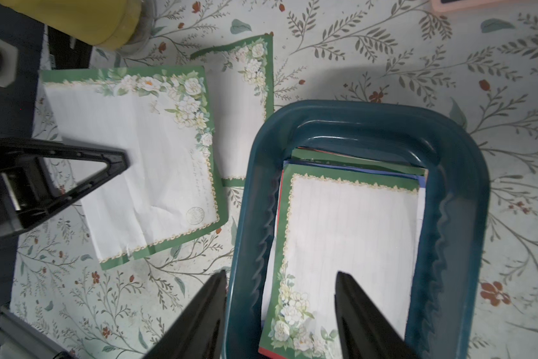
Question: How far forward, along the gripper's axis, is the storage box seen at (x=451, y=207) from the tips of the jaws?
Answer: about 69 mm

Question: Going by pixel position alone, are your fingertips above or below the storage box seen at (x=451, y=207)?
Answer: below

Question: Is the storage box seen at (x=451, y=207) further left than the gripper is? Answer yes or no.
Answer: no

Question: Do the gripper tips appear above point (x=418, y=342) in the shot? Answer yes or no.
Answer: yes

